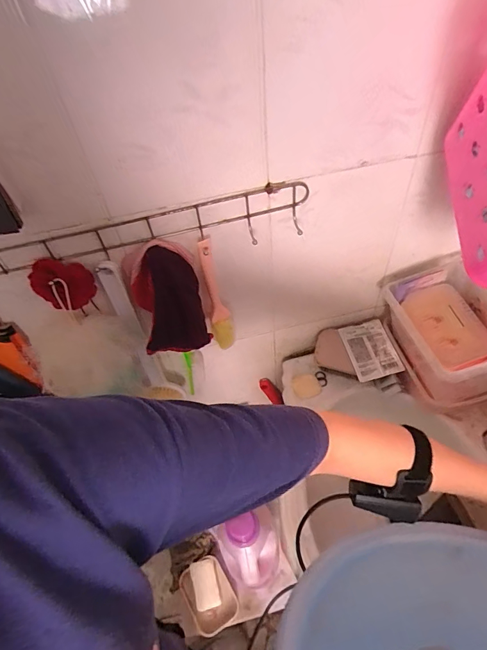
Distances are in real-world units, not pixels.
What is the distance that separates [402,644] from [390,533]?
0.132 meters

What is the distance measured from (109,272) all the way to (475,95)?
449 mm

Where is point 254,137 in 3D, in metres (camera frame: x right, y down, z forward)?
(0.012, -0.202, 0.420)

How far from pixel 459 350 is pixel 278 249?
0.322 meters

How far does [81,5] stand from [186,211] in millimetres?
207

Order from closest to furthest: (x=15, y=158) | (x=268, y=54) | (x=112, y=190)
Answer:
(x=268, y=54) < (x=15, y=158) < (x=112, y=190)

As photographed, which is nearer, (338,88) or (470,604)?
(338,88)

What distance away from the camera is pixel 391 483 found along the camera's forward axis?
1.251ft

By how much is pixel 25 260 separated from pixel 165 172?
0.695 ft

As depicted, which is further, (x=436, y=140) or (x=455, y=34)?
(x=436, y=140)

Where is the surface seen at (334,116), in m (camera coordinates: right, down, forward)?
(0.098, -0.226, 0.423)

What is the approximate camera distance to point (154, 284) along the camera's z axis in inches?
20.76

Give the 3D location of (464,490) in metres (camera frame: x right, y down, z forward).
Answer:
(0.225, 0.169, 0.396)

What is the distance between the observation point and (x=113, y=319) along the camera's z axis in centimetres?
54.9

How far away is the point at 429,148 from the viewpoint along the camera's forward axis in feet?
1.581

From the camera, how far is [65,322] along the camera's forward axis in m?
0.539

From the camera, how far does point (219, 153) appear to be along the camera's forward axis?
421mm

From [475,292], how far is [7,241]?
2.227 ft

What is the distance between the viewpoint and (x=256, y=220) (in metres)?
0.507

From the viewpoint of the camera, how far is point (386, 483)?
38.2cm

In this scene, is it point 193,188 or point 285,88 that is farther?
point 193,188

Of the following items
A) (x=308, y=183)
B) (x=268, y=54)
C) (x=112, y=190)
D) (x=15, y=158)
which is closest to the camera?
(x=268, y=54)

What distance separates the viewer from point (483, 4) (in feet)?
1.274
